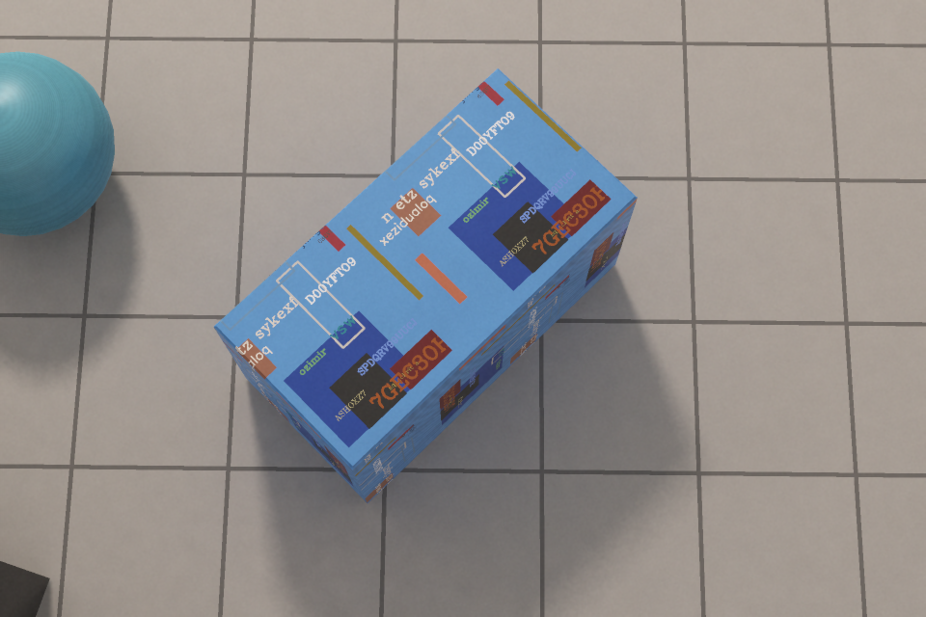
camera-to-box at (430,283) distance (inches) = 18.8
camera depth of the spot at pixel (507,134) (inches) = 19.3
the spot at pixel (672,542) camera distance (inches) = 20.8
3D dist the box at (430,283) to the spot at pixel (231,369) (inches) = 4.2
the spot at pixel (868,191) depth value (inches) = 22.3
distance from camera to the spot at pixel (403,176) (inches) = 19.2
